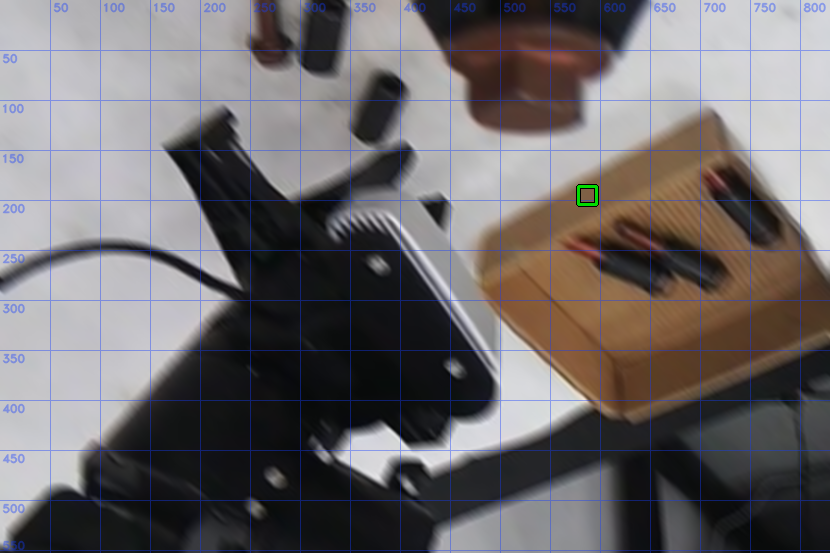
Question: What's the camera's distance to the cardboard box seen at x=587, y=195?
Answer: 48.3 cm

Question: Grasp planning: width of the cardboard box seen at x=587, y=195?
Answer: 16.3 cm

